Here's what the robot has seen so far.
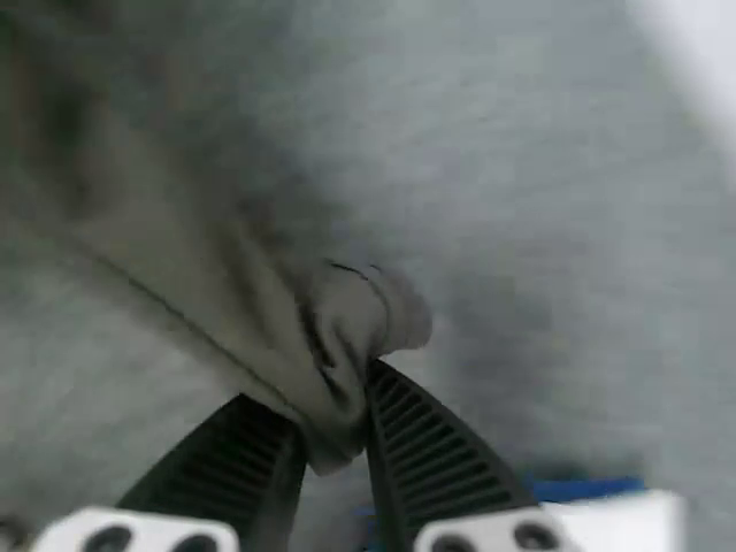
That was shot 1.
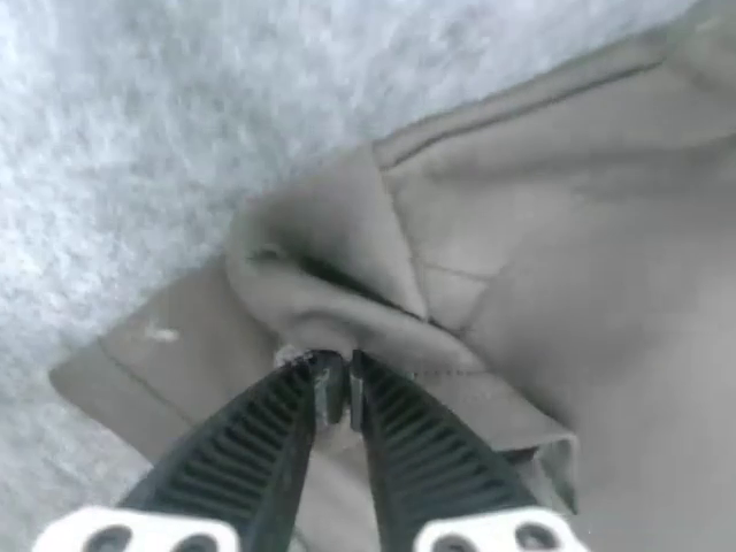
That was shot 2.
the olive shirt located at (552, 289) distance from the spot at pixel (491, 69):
6 centimeters
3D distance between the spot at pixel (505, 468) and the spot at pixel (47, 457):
14 centimeters
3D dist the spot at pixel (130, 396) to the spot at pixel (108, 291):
3 centimeters
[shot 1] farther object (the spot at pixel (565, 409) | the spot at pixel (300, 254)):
the spot at pixel (565, 409)
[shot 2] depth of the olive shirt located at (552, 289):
13 centimeters
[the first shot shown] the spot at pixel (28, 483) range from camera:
26 centimeters
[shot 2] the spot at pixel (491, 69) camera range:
11 centimeters
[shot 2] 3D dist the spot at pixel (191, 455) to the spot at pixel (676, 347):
12 centimeters
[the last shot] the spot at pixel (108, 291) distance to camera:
13 centimeters
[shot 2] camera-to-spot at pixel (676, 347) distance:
13 centimeters
